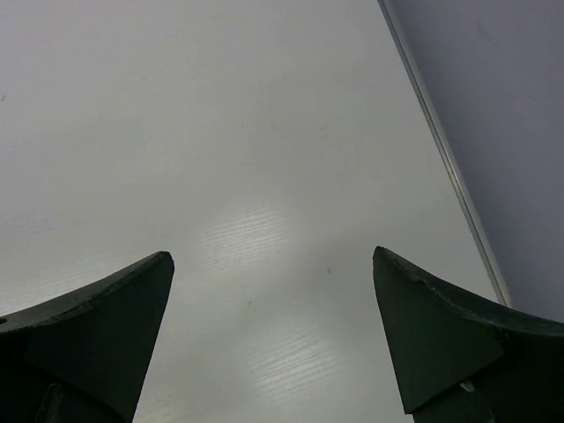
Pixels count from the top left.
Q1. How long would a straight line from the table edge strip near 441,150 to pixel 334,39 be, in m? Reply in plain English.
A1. About 0.197 metres apart.

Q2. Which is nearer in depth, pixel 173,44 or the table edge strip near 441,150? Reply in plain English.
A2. Closer: pixel 173,44

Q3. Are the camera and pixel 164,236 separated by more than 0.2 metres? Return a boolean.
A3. True

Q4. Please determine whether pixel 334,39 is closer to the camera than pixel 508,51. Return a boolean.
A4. False

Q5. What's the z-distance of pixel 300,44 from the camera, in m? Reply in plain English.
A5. Looks like 0.426 metres.

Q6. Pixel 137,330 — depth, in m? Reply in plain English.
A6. 0.114 metres from the camera.

